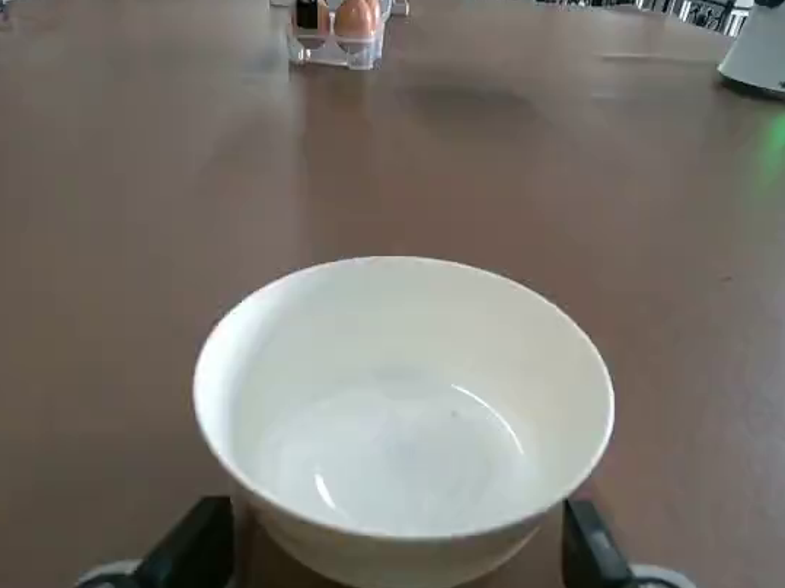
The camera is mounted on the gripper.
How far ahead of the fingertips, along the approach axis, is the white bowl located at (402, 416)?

approximately 38 mm

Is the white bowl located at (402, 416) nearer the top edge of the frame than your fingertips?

yes

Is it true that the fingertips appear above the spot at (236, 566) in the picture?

yes

